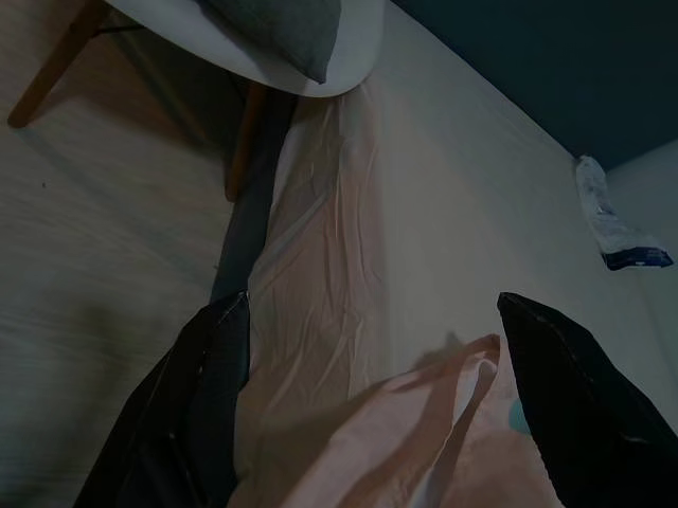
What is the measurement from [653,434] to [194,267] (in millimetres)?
823

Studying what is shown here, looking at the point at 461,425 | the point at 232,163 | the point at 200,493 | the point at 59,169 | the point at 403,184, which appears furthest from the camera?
the point at 232,163

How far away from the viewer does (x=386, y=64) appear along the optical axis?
68.0 cm

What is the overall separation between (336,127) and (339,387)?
364 mm

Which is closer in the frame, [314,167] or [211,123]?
[314,167]

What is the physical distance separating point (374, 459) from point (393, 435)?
25 millimetres

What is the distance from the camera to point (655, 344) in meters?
0.958

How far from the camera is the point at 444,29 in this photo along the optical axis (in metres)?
0.879

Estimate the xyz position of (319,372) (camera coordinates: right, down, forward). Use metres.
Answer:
(-0.031, 0.129, 0.436)

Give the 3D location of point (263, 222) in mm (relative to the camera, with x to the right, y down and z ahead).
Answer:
(-143, -39, 705)

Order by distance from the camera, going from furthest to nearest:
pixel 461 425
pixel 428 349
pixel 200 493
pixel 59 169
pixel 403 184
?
pixel 59 169 → pixel 403 184 → pixel 428 349 → pixel 461 425 → pixel 200 493

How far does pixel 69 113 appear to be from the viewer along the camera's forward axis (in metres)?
0.783

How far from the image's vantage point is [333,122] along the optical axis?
0.618 metres

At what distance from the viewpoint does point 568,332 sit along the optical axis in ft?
0.287

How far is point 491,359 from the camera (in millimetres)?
381

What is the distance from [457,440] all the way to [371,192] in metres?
0.284

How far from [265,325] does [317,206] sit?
170 millimetres

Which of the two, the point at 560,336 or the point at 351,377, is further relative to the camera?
the point at 351,377

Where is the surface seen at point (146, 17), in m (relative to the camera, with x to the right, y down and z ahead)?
(-0.224, -0.252, 0.463)

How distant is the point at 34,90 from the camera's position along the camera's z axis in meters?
0.648

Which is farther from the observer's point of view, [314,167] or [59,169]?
[59,169]

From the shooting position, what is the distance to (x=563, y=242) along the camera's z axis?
84.8 centimetres

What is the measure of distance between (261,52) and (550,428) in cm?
53.7
